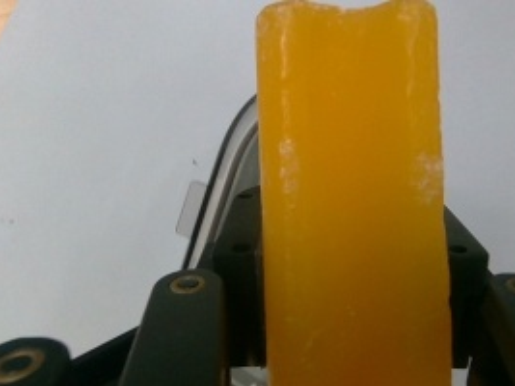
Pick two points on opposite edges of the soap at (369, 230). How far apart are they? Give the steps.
Actual size ≈ 3.3 cm
Opposite edges: (262, 235), (441, 228)
Size in the image = √((441 − 262)² + (235 − 228)²) = 179 px
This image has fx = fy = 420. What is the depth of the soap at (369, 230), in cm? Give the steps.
Distance = focal length × actual size / size in the image = 420 × 3.3 / 179 = 7.7 cm
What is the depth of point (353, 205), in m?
0.07
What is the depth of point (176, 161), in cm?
22.0
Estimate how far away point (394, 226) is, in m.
0.08
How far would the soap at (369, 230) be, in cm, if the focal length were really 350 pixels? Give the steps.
Distance = focal length × actual size / size in the image = 350 × 3.3 / 179 = 6.5 cm
